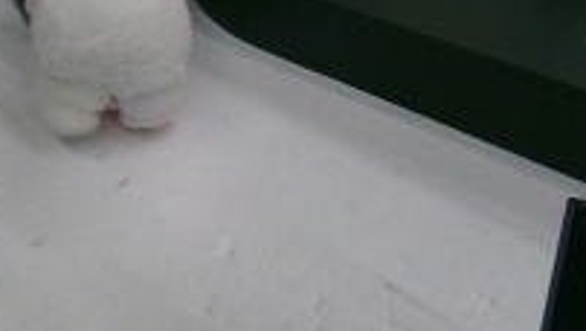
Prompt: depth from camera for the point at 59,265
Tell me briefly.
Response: Around 16.9 cm.

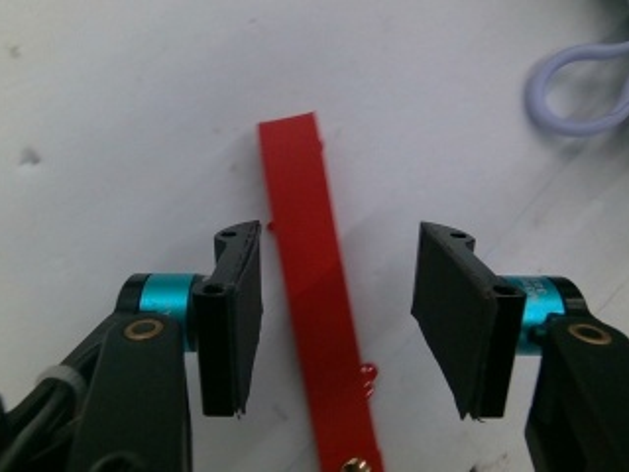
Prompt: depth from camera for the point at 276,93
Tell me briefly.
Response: Around 12.8 cm.

